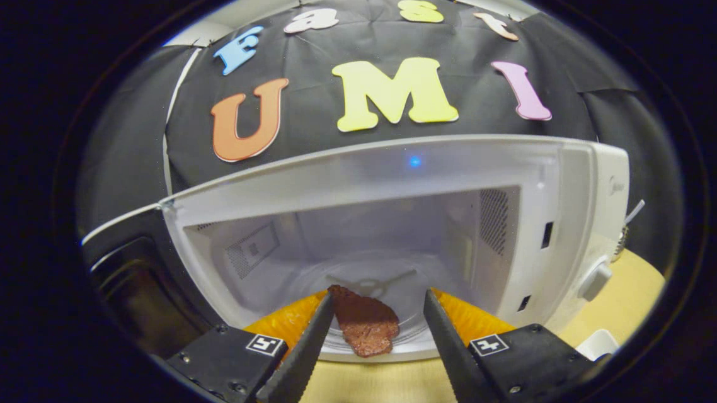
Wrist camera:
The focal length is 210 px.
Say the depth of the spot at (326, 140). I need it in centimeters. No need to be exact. Roughly 57 centimeters.
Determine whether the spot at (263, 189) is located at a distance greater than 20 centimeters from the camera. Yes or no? No.
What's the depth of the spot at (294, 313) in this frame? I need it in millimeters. Roughly 106 millimeters.
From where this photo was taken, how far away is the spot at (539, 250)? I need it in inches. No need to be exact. Roughly 4 inches.
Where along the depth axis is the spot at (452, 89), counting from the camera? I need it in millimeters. Roughly 503 millimeters.
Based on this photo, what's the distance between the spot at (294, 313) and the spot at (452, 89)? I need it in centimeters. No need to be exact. Roughly 72 centimeters.
